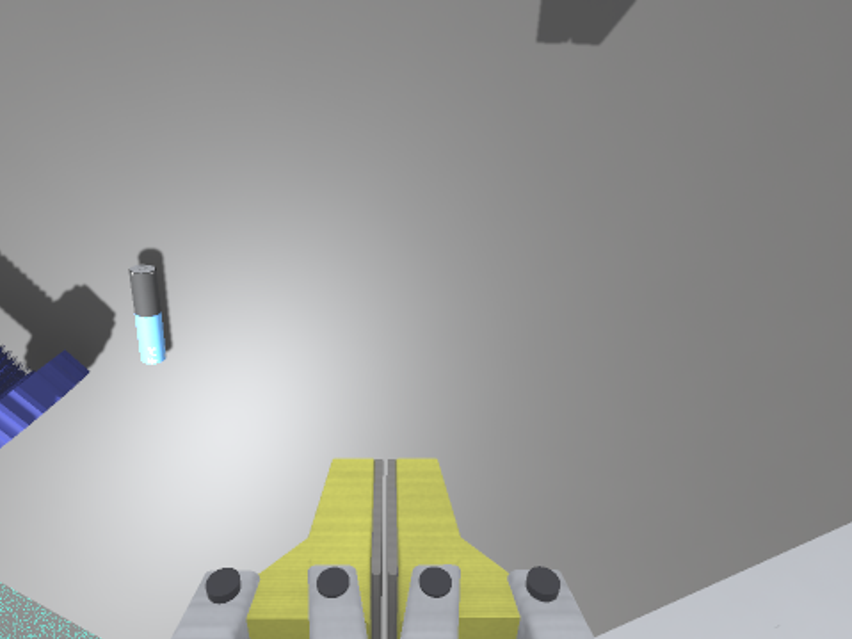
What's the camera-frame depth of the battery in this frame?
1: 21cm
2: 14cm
1
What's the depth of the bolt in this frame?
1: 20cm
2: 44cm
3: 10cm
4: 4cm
1
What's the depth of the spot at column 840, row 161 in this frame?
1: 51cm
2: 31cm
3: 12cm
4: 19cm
4
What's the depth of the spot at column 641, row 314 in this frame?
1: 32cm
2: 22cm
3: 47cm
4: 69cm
2
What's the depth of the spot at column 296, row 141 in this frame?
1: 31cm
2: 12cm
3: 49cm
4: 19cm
4
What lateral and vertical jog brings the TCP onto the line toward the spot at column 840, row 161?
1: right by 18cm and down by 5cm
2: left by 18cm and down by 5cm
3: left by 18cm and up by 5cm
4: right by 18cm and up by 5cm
4
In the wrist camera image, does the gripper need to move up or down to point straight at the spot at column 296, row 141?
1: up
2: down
1
